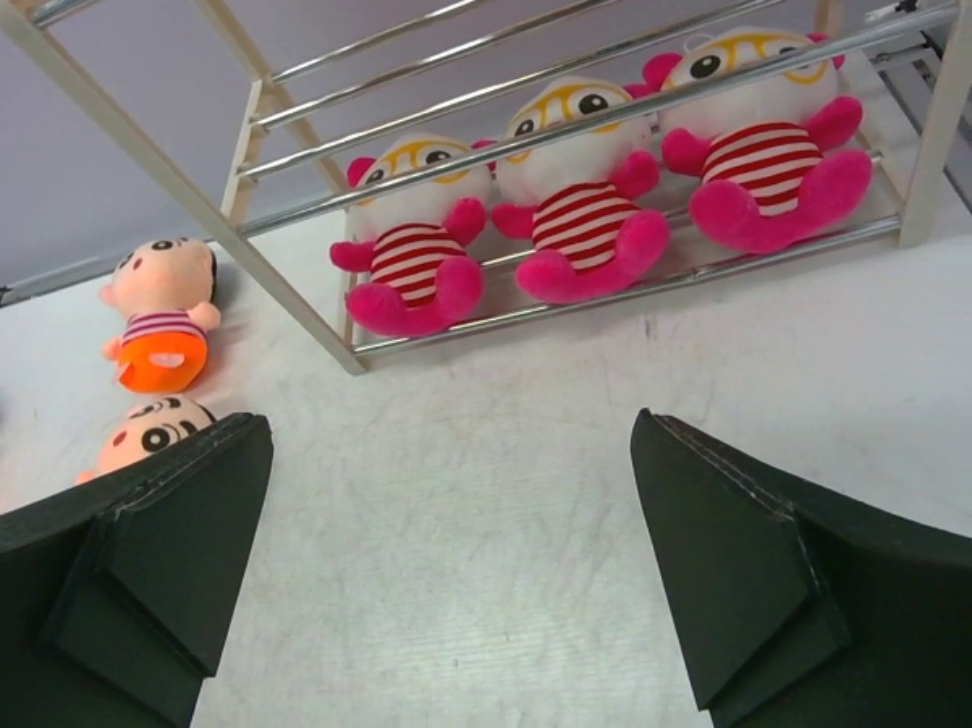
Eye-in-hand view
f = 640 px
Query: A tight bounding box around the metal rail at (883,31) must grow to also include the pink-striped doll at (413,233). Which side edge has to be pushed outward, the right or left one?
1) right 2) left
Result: 2) left
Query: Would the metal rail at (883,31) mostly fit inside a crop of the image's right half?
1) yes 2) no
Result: 1) yes
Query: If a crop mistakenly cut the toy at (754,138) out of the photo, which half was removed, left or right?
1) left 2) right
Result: 2) right
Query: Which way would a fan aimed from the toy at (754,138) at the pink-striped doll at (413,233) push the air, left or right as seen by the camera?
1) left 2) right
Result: 1) left
